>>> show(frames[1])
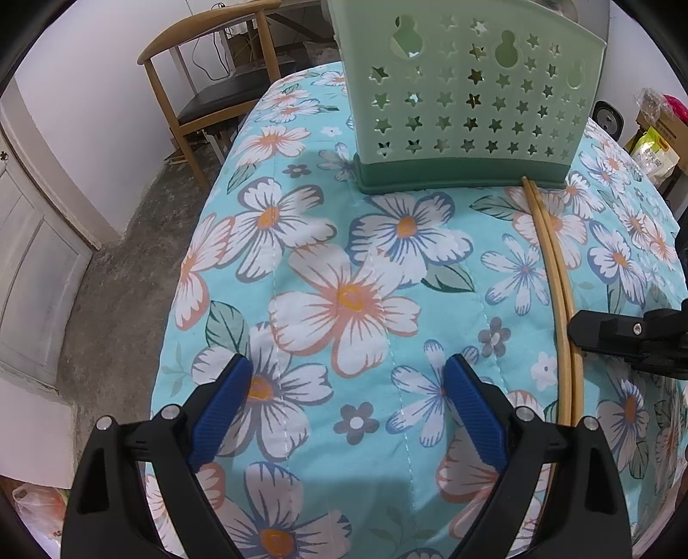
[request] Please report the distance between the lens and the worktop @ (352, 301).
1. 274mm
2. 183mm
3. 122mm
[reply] 3.
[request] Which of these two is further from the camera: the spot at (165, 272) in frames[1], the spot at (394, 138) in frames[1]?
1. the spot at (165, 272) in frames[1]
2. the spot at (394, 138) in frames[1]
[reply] 1.
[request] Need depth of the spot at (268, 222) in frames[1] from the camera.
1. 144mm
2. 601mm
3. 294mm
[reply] 1.
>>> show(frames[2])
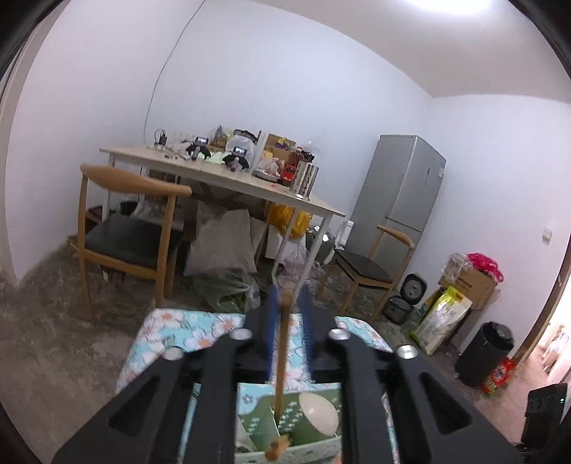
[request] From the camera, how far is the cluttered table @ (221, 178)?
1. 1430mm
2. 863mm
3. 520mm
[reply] 2.
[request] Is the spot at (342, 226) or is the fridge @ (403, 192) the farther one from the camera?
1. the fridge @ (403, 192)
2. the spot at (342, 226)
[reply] 2.
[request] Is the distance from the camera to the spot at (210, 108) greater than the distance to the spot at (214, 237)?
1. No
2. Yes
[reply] 2.
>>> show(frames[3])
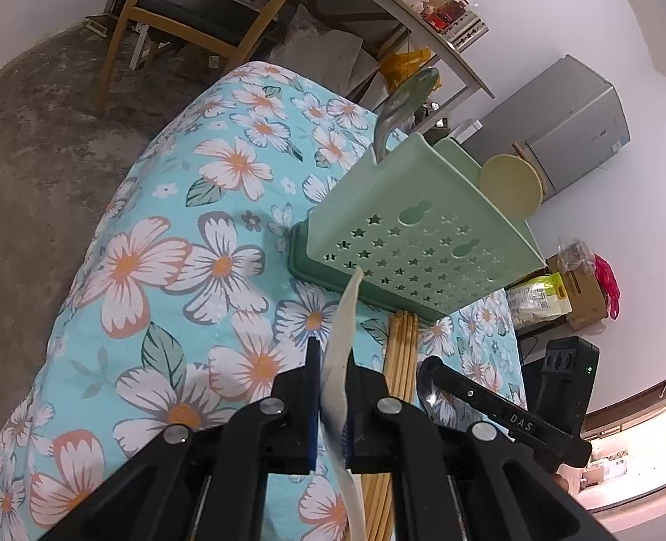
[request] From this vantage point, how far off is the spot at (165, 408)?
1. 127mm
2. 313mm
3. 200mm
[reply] 1.
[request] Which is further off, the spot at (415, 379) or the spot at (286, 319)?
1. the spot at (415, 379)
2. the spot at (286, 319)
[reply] 1.
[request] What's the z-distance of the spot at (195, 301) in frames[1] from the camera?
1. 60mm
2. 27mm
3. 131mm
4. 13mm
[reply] 3.
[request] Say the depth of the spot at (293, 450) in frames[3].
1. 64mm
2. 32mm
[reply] 1.
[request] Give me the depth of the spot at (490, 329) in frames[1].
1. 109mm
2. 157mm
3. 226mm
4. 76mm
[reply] 1.
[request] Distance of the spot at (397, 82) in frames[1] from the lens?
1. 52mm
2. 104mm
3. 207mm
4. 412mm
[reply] 2.
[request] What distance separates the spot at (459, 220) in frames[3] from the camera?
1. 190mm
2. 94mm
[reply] 1.
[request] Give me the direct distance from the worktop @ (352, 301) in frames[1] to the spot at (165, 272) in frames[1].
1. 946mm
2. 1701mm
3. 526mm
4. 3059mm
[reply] 1.
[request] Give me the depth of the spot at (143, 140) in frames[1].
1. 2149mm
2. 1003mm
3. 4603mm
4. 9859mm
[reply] 2.
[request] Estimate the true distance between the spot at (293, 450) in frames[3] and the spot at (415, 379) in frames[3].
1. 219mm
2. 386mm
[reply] 1.
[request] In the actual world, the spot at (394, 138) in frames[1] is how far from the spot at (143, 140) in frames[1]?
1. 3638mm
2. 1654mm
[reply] 2.
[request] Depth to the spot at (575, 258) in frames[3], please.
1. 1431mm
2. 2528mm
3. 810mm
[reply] 1.
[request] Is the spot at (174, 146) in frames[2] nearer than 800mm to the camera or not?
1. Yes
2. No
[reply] 2.
